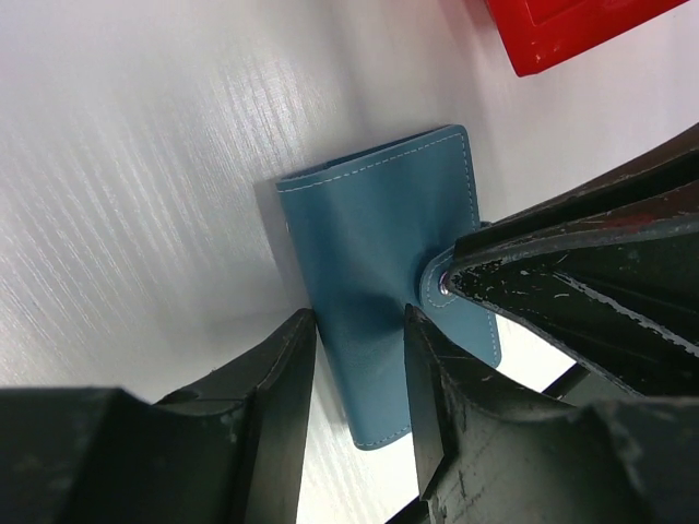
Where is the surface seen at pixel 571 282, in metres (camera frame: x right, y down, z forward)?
(0.061, 0.005, 0.120)

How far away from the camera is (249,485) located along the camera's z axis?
6.4 cm

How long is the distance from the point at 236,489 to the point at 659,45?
28.2 cm

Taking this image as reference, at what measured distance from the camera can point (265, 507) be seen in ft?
0.252

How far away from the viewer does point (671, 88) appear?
9.32 inches

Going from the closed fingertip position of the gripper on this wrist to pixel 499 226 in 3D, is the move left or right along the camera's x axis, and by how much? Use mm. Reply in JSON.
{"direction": "right", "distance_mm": 46}

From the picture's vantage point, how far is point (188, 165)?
124 millimetres

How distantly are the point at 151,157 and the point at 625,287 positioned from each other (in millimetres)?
134

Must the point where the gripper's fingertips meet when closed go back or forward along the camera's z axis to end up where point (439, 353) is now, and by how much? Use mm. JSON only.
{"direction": "back", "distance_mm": 50}

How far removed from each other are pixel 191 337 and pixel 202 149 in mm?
58

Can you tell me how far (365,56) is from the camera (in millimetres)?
144

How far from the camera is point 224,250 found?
0.134 m

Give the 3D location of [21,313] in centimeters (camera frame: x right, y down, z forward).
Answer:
(-8.8, 1.3, 11.1)

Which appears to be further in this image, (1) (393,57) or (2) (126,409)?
(1) (393,57)

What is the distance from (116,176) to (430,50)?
11.5cm

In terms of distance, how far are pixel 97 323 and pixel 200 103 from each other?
6.9cm

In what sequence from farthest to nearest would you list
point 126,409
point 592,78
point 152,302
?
point 592,78, point 152,302, point 126,409

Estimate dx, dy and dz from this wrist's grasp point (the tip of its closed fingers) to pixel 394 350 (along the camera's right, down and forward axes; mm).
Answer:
(13, 13, 5)

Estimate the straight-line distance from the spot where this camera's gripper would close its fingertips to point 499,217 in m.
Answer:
0.086

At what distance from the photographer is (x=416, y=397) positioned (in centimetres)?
10.7

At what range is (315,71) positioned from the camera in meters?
0.136

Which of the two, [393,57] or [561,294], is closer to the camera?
[561,294]

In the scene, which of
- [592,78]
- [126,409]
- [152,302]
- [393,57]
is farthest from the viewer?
[592,78]

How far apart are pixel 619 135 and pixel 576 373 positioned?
134mm

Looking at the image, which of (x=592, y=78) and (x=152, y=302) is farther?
(x=592, y=78)

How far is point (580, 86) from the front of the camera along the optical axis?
200 mm

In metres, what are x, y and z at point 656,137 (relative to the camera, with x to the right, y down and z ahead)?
(0.171, -0.071, 0.239)
